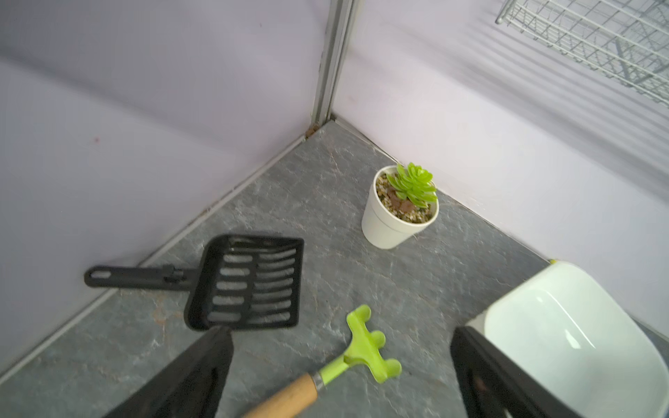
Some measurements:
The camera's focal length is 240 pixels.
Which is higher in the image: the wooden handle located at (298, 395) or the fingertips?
the fingertips

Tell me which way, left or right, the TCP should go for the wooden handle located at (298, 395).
left

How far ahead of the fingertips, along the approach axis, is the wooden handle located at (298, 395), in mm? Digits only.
59

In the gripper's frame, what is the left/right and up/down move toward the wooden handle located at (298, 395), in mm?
37 left, 160 down

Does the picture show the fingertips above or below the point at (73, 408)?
above

